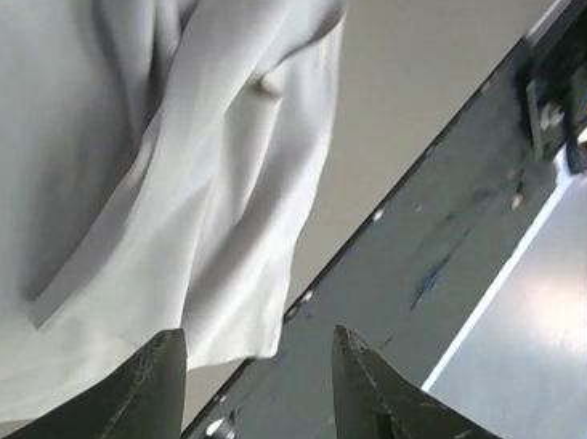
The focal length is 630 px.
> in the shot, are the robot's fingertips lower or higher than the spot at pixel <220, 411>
higher
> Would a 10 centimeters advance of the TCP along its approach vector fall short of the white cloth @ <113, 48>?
no
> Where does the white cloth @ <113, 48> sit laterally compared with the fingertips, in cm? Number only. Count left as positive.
4.1
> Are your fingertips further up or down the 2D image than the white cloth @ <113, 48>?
down
